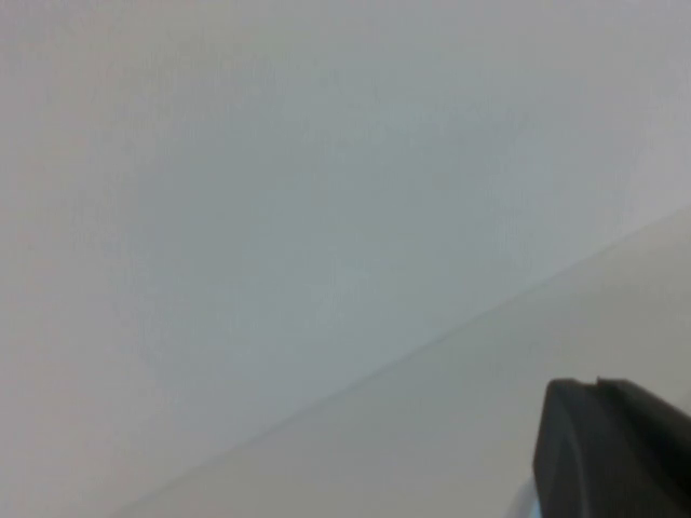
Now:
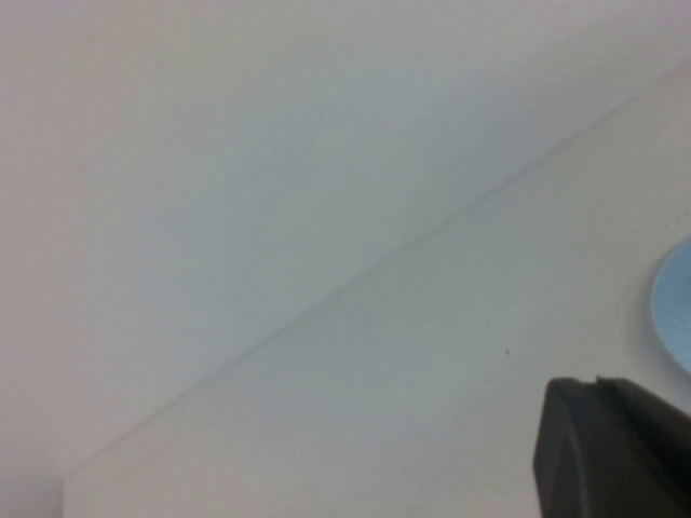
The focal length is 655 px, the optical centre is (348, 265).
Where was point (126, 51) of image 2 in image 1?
[70, 205]
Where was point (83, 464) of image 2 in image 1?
out of view
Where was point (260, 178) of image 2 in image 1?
[182, 324]
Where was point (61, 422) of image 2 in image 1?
out of view
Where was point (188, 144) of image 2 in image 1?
[114, 291]
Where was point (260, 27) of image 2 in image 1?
[213, 194]
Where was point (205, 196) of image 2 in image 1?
[120, 339]
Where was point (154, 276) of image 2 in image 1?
[47, 412]
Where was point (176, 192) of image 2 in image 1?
[90, 335]
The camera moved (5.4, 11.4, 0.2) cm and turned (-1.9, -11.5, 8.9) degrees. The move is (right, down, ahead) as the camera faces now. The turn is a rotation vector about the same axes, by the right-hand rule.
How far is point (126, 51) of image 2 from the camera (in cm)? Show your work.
In image 1: (70, 205)
Lens distortion: small
Without the rotation = (70, 205) rotated by (1.9, 11.5, -8.9) degrees = (207, 219)
Parallax in y = 219 - 51 = 168 px
Pixels from centre = 219 - 265 = -46 px
Depth = (focal length * move down - pixels from centre * move ahead) / parallax = (655 * 11.4 - (-46) * 0.2) / 168 = (7467 - (-9.2)) / 168 = 7476.2 / 168 = 44.5 cm
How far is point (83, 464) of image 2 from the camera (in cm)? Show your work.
In image 1: out of view, so can't triangulate
Estimated depth: about 63.0 cm
